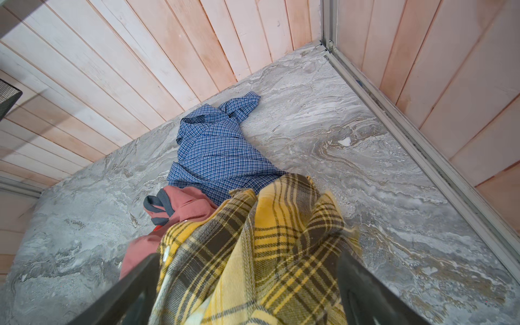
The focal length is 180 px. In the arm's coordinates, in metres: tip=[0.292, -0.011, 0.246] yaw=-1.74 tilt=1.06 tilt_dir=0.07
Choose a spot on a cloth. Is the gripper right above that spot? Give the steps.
Cloth: pixel (221, 164)
Going straight down, the gripper lands at: (304, 271)
Gap right in the picture ~ -0.121 m
Gap up in the picture ~ 0.171 m
Picture right, in the arm's axes = (cos(yaw), sin(yaw)) = (cos(-1.74), sin(-1.74)) = (-0.168, -0.986)
Picture up, in the arm's axes = (-sin(yaw), cos(yaw)) = (0.986, -0.168)
Move = gap right * picture right + gap up * picture up = -0.121 * (-0.168, -0.986) + 0.171 * (0.986, -0.168) = (0.189, 0.091) m
New position = tip + move = (0.292, -0.011) + (0.189, 0.091) = (0.481, 0.080) m
Length of the move = sqrt(0.189**2 + 0.091**2) = 0.210 m
Lined up (within 0.02 m)? 0.210 >= 0.02, so no
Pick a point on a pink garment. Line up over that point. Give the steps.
Pink garment: pixel (194, 207)
Going straight down, the gripper lands at: (304, 271)
Gap right in the picture ~ -0.139 m
Gap up in the picture ~ 0.083 m
Picture right, in the arm's axes = (cos(yaw), sin(yaw)) = (cos(-1.74), sin(-1.74)) = (-0.168, -0.986)
Picture up, in the arm's axes = (-sin(yaw), cos(yaw)) = (0.986, -0.168)
Move = gap right * picture right + gap up * picture up = -0.139 * (-0.168, -0.986) + 0.083 * (0.986, -0.168) = (0.105, 0.123) m
New position = tip + move = (0.292, -0.011) + (0.105, 0.123) = (0.397, 0.112) m
Length of the move = sqrt(0.105**2 + 0.123**2) = 0.162 m
Lined up already (within 0.02 m)? 0.162 >= 0.02, so no
